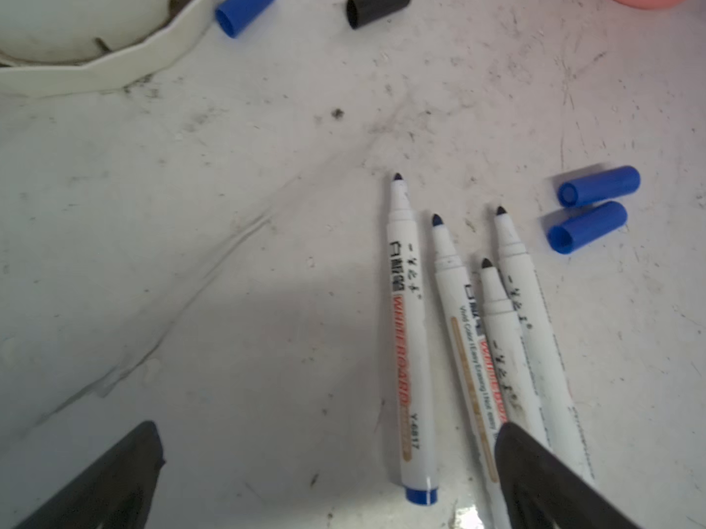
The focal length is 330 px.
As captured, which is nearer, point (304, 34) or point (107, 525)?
point (107, 525)

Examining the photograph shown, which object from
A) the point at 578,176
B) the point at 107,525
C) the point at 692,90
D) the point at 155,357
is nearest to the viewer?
the point at 107,525

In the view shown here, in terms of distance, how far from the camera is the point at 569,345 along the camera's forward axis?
0.528 ft

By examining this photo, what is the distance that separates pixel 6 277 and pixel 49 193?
0.04 m

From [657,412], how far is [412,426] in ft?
0.39

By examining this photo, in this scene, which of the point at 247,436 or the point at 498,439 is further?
the point at 247,436

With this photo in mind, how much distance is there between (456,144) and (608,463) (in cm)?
15.0

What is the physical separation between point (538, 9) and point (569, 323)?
0.17 meters

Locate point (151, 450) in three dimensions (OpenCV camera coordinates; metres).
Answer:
(-0.055, 0.047, 0.088)

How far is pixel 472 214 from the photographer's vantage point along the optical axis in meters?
0.17

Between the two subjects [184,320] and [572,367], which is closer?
[184,320]

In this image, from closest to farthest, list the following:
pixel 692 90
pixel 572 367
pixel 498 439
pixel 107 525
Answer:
pixel 107 525 → pixel 498 439 → pixel 572 367 → pixel 692 90

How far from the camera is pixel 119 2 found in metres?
0.13

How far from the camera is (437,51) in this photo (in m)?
0.18

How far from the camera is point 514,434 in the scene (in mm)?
92

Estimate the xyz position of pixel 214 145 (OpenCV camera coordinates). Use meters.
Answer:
(-0.066, -0.052, 0.151)

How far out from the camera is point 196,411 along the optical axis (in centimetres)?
13.0

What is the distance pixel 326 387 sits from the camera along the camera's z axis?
0.14m

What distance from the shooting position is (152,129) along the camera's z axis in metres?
0.15

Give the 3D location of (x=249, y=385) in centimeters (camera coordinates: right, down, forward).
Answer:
(-4.3, 4.6, 13.5)

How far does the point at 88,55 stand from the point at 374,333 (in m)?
0.17

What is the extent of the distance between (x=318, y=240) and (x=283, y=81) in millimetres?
79

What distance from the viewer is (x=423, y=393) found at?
5.26 inches
